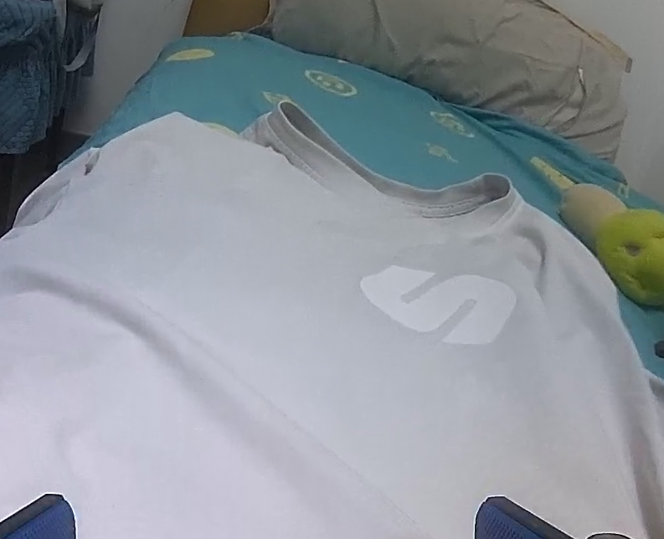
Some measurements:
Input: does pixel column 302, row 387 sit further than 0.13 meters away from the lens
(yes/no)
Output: Yes.
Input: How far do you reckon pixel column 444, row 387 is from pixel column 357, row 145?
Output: 0.386 meters.
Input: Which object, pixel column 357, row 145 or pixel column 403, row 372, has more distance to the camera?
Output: Pixel column 357, row 145.
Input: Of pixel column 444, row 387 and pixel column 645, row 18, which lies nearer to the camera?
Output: Pixel column 444, row 387.
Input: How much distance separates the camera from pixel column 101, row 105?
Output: 1.203 meters.
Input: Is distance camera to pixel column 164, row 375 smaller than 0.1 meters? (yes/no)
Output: No.
